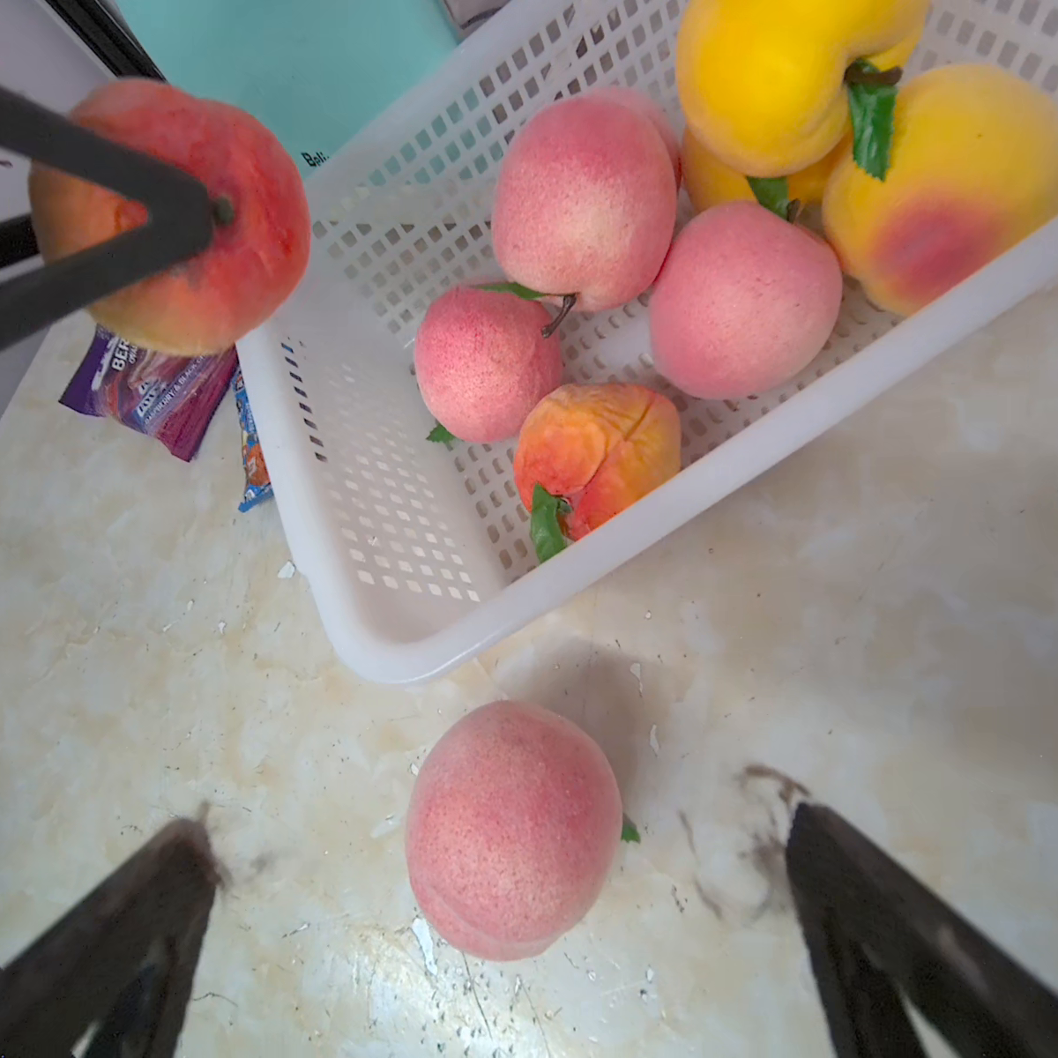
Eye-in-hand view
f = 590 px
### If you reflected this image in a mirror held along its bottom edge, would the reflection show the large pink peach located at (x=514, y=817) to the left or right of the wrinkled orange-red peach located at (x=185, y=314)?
right

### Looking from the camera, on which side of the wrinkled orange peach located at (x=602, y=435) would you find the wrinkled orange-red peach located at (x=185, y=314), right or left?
left

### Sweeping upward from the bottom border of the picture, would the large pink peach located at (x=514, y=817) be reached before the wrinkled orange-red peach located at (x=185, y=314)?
yes

